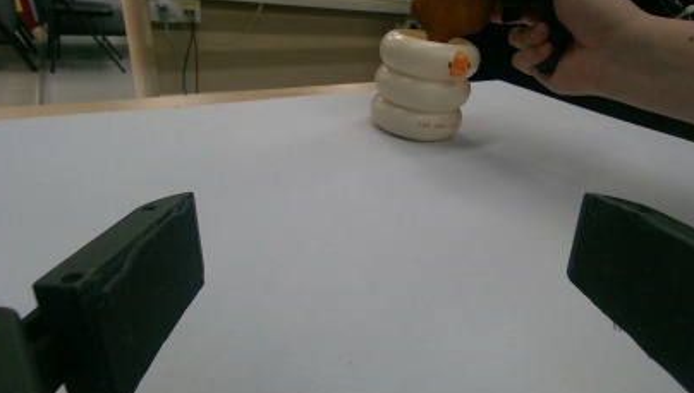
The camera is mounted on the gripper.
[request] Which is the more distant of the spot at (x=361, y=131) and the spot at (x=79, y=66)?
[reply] spot at (x=79, y=66)
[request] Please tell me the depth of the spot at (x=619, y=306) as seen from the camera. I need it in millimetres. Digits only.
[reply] 83
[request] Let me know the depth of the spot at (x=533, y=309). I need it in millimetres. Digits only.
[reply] 208
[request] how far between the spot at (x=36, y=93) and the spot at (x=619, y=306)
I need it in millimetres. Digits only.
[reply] 2984
